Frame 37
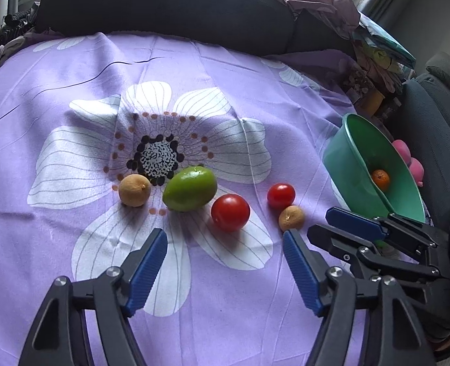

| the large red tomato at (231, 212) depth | 0.15 m. |
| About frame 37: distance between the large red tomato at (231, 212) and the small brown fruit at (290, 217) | 0.06 m. |
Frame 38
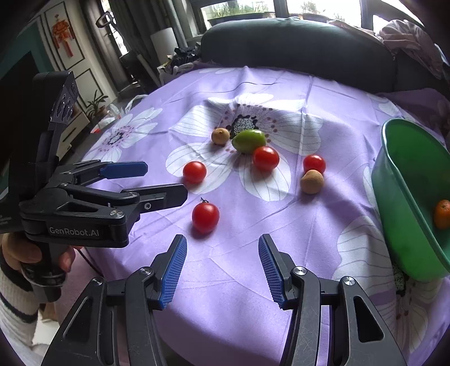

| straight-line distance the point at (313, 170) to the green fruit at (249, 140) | 0.09 m. |
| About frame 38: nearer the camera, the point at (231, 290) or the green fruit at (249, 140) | The point at (231, 290). |
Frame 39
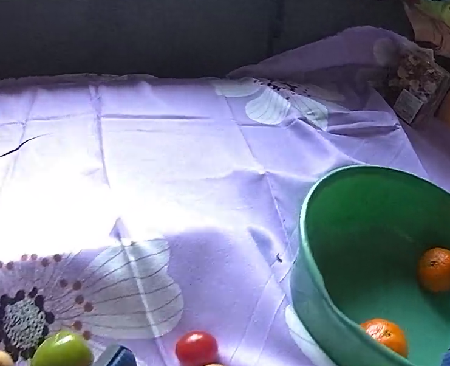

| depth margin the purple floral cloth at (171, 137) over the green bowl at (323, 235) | 0.10 m. |
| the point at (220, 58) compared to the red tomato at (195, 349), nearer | The red tomato at (195, 349). |
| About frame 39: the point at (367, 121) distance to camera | 0.50 m. |
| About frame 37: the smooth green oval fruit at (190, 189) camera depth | 0.15 m. |
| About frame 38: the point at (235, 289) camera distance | 0.12 m. |
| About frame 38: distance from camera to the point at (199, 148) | 0.25 m. |
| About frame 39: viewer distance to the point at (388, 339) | 0.22 m. |
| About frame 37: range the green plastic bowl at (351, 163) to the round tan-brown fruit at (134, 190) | 0.21 m. |
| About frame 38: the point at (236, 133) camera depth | 0.26 m. |
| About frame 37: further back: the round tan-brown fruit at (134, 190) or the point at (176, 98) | The point at (176, 98). |
